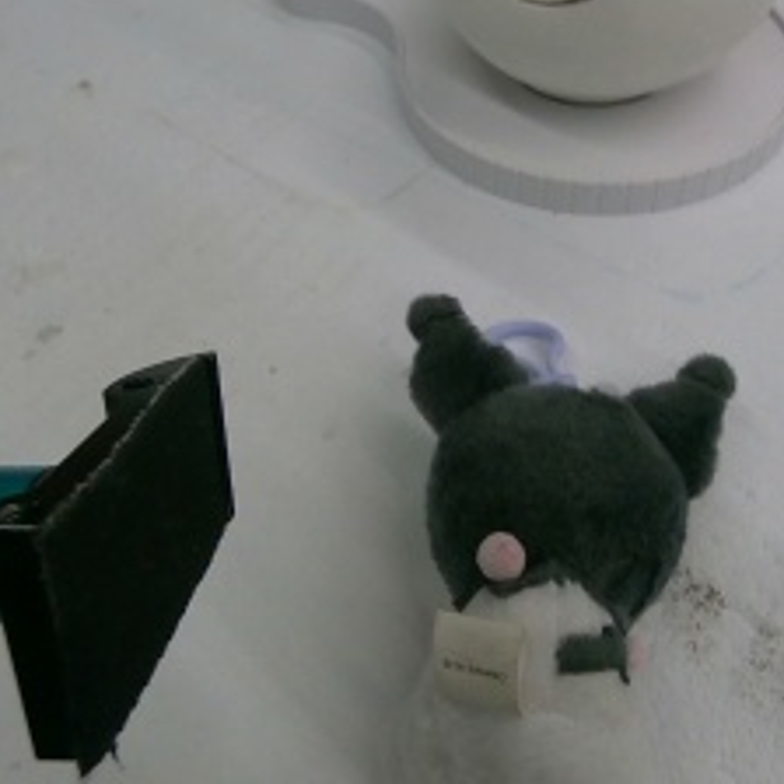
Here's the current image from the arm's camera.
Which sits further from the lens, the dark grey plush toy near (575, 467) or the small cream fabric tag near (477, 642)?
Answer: The dark grey plush toy is the farther one.
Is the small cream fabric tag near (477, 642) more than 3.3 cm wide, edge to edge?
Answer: no
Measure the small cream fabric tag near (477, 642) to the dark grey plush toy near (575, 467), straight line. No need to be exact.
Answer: Roughly 5 cm.
